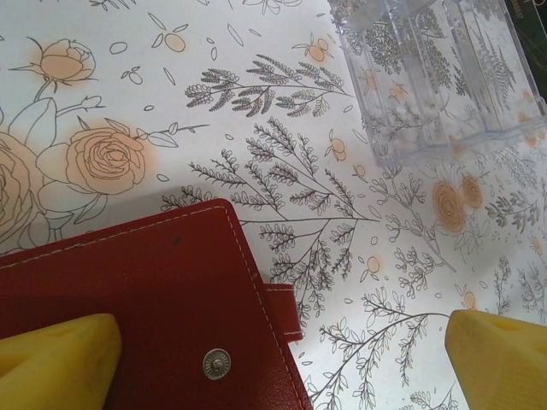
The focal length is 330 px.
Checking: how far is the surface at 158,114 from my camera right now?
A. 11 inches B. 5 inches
B. 5 inches
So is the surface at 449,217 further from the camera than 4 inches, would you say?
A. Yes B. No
A. Yes
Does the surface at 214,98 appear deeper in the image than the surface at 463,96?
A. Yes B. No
B. No
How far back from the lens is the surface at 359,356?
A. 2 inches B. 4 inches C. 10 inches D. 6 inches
D. 6 inches
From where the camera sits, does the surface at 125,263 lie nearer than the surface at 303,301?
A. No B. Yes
B. Yes
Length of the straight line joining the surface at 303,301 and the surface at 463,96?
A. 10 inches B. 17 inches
A. 10 inches
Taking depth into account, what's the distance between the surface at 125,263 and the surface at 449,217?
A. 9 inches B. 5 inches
A. 9 inches
